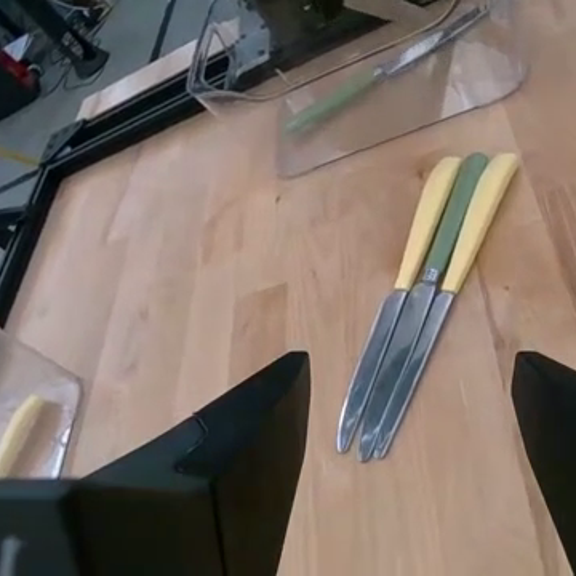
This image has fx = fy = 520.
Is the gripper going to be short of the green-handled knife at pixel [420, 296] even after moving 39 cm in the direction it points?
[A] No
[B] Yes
A
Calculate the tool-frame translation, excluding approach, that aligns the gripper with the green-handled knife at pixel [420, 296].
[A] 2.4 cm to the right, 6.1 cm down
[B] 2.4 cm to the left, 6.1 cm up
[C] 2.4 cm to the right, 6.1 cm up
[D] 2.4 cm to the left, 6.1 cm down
A
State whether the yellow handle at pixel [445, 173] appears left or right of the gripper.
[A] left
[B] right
B
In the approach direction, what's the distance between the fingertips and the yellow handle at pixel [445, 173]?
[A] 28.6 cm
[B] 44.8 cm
A
